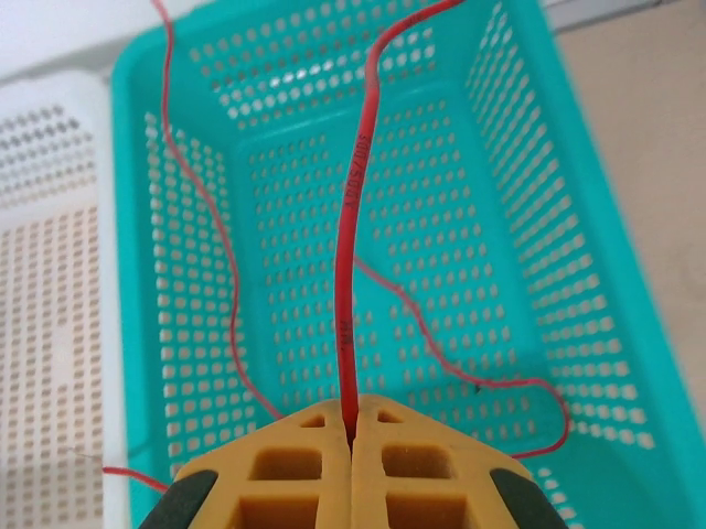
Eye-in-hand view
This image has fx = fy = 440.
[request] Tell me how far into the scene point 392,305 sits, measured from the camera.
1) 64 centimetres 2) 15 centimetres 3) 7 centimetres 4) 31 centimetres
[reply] 4)
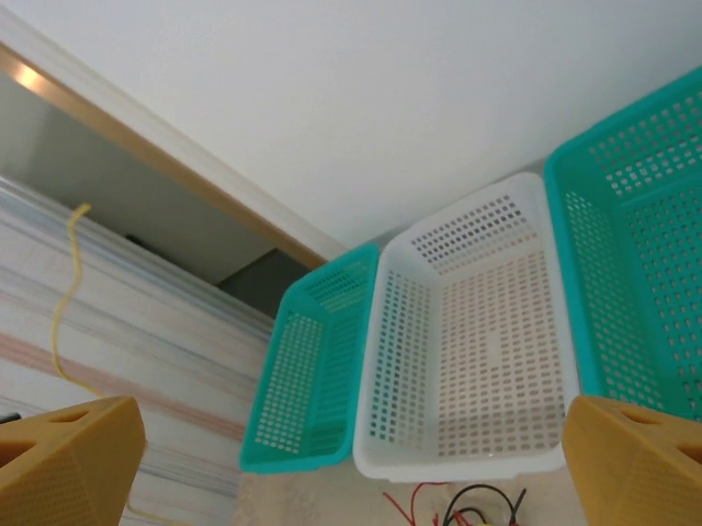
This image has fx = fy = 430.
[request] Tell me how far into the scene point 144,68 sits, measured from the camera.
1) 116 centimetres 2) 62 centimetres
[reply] 2)
